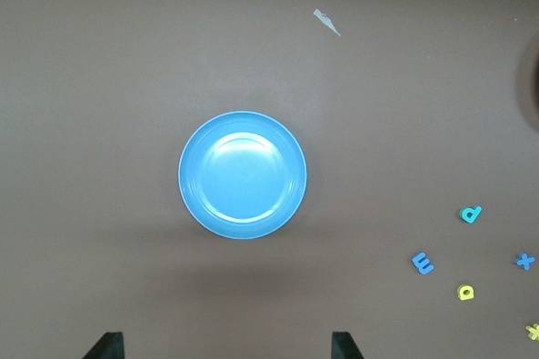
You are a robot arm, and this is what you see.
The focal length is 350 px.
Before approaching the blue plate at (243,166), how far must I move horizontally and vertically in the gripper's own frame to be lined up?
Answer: left: 0.003 m, up: 0.090 m
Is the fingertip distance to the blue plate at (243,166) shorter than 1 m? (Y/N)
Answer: Y
